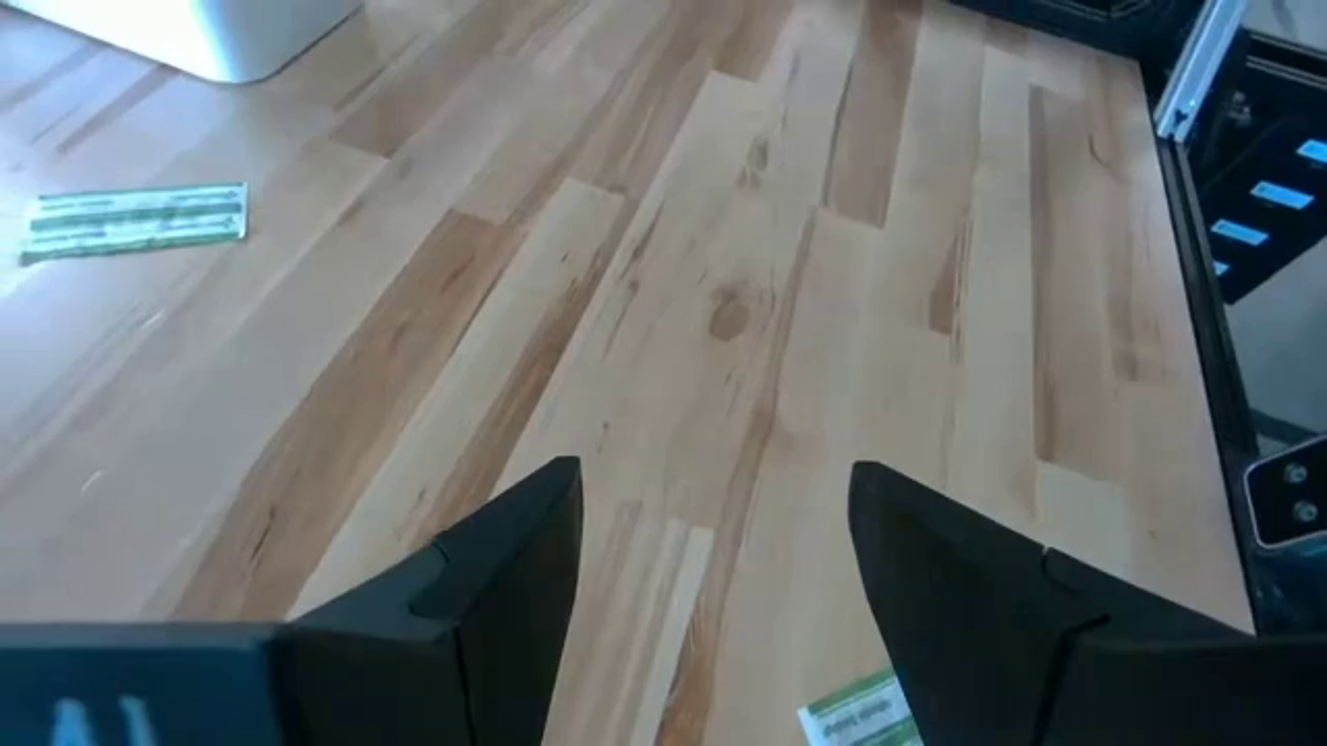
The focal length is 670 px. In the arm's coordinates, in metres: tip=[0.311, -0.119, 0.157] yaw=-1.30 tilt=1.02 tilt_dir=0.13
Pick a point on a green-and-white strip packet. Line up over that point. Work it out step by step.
Green-and-white strip packet: pixel (90, 224)
Where the gripper would land: (604, 702)
Offset right in the picture: about -0.246 m
Offset up in the picture: about 0.189 m
Picture right, in the arm's axes = (cos(yaw), sin(yaw)) = (cos(-1.30), sin(-1.30)) = (0.267, -0.964)
Picture up, in the arm's axes = (-sin(yaw), cos(yaw)) = (0.964, 0.267)
Move = offset right * picture right + offset up * picture up = -0.246 * (0.267, -0.964) + 0.189 * (0.964, 0.267) = (0.117, 0.288) m
New position = tip + move = (0.311, -0.119) + (0.117, 0.288) = (0.428, 0.169) m
Distance to move = sqrt(0.117^2 + 0.288^2) = 0.311 m
Already lined up (within 0.02 m)? 0.311 >= 0.02, so no
